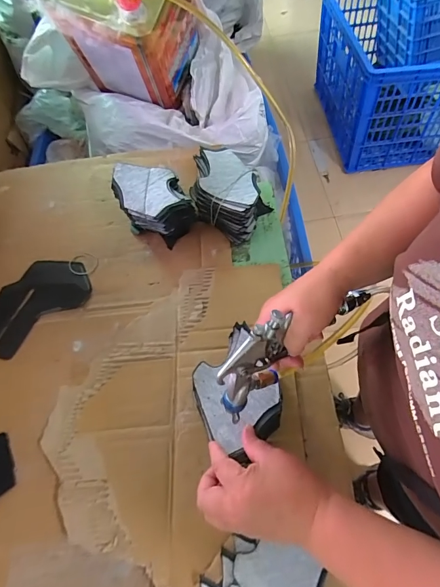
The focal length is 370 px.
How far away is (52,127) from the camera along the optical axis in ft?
3.701

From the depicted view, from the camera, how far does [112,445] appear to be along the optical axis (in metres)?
0.551

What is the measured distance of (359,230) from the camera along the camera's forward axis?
1.243ft

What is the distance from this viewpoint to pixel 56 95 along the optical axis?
1.023 meters

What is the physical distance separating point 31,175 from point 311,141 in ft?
4.588

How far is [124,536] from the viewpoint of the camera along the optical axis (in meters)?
0.505

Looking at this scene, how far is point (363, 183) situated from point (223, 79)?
3.205ft

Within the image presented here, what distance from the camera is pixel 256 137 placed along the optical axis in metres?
0.871

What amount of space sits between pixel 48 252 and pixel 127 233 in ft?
0.475

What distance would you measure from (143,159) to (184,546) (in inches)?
26.93

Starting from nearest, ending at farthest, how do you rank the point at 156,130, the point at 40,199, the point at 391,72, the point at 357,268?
the point at 357,268 → the point at 40,199 → the point at 156,130 → the point at 391,72

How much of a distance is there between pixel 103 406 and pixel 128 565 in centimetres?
19.1

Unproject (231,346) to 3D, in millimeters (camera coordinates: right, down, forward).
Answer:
(17, 65, 489)

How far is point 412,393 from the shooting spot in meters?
0.269

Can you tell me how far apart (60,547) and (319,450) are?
35.3 centimetres

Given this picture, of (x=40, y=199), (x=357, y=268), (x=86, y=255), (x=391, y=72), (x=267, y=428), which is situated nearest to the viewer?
(x=357, y=268)

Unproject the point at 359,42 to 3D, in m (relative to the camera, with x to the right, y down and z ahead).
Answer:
(0.719, -1.296, 1.679)

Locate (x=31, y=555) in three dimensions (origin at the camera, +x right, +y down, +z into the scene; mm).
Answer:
(-233, 321, 525)

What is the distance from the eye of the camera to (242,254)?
2.213ft

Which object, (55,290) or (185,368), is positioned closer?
(185,368)

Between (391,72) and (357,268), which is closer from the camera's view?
(357,268)

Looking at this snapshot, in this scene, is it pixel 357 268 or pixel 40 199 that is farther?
pixel 40 199

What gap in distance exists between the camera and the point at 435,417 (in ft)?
0.800
